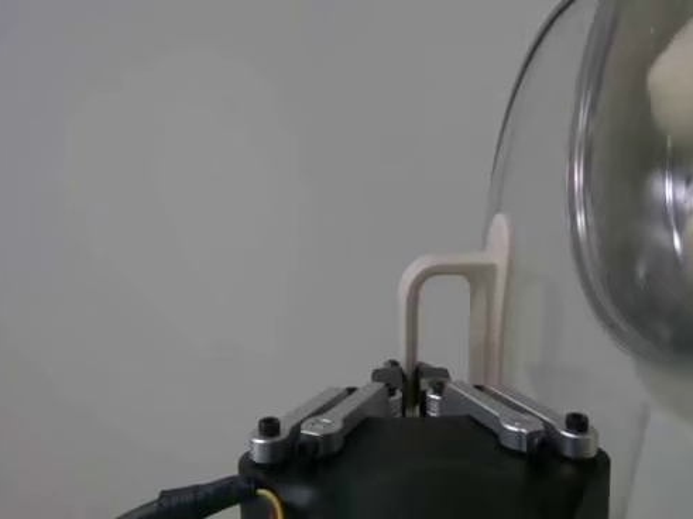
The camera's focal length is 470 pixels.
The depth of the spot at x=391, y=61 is 500 mm.
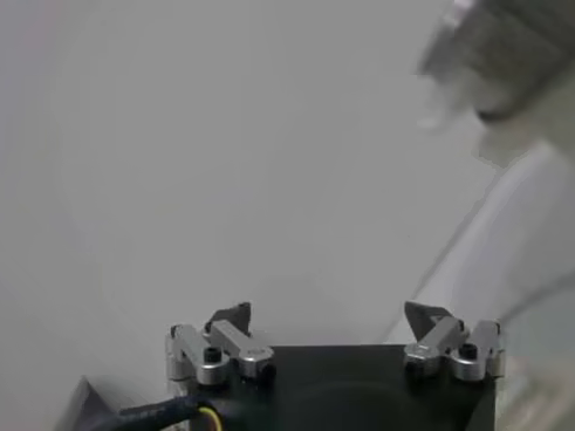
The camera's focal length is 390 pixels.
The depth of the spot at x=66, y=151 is 709 mm.
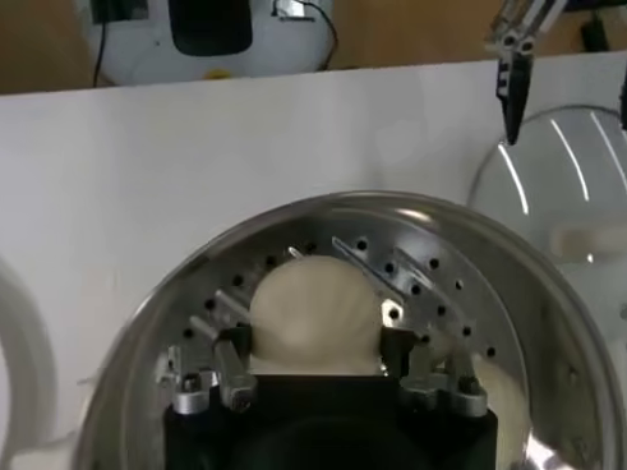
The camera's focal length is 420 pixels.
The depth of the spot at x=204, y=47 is 893 mm.
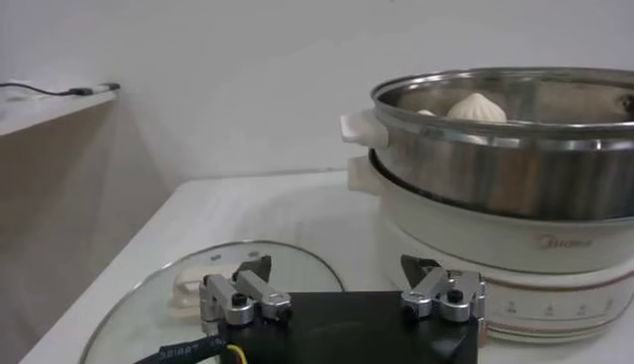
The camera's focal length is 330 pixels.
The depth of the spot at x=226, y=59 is 624 mm.
